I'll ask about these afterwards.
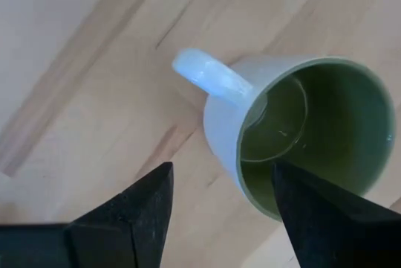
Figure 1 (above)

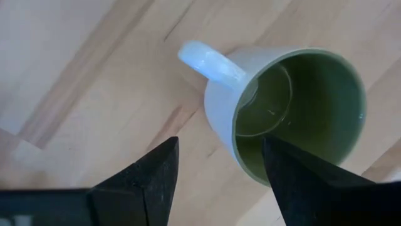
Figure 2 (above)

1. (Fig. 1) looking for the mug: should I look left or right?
right
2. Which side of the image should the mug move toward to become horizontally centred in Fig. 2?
left
